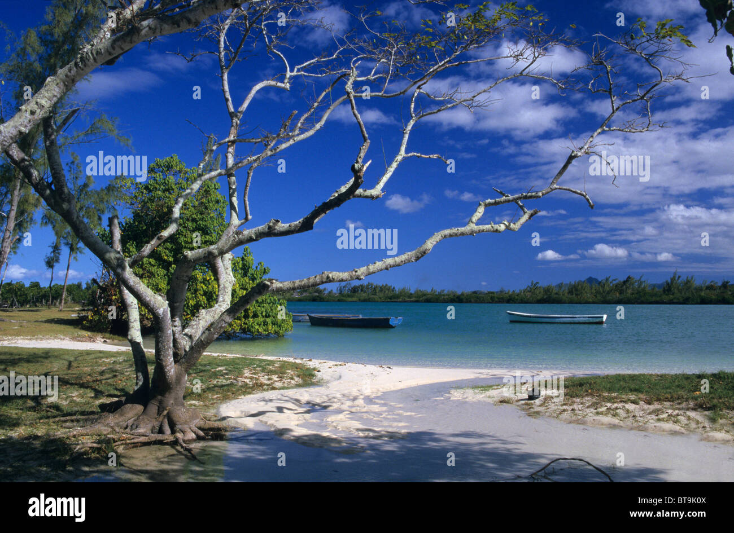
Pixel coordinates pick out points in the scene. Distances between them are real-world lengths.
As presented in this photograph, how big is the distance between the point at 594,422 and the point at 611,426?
0.96 ft

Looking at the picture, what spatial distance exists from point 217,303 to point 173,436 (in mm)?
2363

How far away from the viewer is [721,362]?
63.8 ft

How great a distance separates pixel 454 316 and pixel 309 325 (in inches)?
1405

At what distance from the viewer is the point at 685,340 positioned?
30.5m

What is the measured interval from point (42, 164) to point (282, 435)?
17721mm

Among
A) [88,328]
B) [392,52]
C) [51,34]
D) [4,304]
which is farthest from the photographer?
[4,304]

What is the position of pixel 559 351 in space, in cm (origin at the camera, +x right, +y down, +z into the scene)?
(1041, 460, 2488)

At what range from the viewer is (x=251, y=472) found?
5.85 metres

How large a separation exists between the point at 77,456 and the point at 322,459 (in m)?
3.18

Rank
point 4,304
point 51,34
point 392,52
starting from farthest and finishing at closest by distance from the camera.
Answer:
1. point 4,304
2. point 51,34
3. point 392,52

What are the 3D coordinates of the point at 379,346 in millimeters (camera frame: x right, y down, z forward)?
(704, 4652, 26734)

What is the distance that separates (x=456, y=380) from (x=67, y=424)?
9960mm

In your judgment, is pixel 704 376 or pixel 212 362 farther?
pixel 212 362

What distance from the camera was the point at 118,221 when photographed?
327 inches

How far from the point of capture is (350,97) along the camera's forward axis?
6980 mm

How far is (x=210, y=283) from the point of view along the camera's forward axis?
25.6m

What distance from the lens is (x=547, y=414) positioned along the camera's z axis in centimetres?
884

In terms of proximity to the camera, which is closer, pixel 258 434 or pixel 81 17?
pixel 258 434

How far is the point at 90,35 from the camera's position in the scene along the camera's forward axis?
6.79 meters

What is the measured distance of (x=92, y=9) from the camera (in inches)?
467

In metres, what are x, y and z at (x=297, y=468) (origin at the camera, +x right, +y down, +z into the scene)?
(-0.92, 2.66, 6.07)

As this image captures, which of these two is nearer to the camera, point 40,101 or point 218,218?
point 40,101
